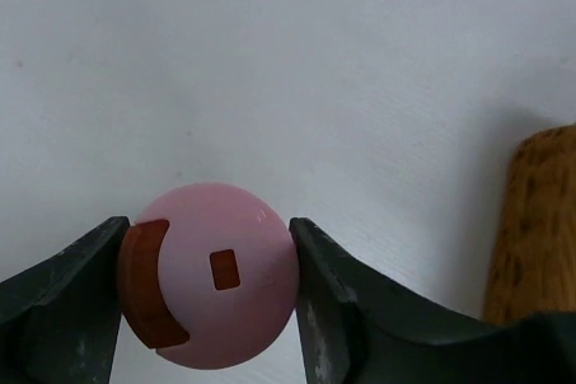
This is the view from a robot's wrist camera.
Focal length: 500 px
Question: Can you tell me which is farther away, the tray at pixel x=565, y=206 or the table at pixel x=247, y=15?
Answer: The table

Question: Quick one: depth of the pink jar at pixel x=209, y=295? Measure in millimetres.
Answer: 123 mm

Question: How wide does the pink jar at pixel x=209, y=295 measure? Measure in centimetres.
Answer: 4.6 cm

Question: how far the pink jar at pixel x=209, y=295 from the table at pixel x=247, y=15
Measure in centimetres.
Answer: 20.7 cm

